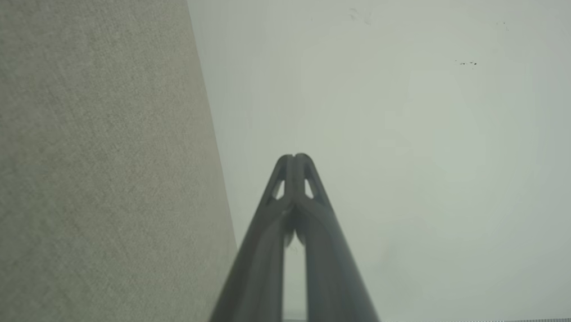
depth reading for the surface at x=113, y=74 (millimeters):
199
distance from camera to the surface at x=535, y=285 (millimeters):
889
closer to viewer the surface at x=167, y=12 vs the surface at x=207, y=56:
surface at x=167, y=12
